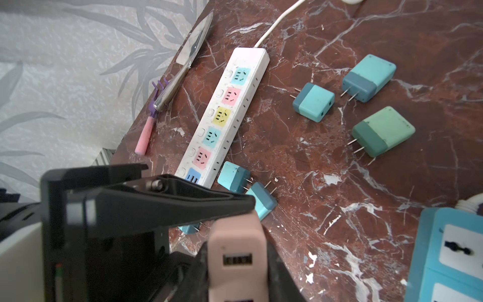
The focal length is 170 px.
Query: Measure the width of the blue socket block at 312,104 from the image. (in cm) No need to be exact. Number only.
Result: 5
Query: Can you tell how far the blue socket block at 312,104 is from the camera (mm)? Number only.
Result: 253
